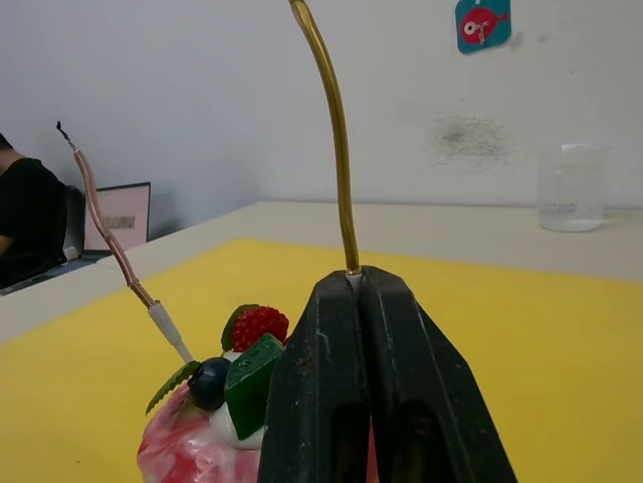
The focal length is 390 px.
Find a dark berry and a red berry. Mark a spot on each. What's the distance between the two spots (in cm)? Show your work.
Dark berry: pixel (206, 382), depth ≈ 11.5 cm
Red berry: pixel (255, 322), depth ≈ 13.0 cm
Difference in the image plane ≈ 1.9 cm
Depth difference = 13.0 - 11.5 = 1.5 cm
Straight-line distance = √(difference in the image plane² + depth difference²) = √(1.9² + 1.5²) = 2.4 cm
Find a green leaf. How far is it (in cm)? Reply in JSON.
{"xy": [186, 371], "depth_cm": 12.3}
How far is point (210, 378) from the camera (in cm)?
11.5
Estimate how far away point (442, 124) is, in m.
0.62
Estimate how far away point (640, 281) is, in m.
0.32
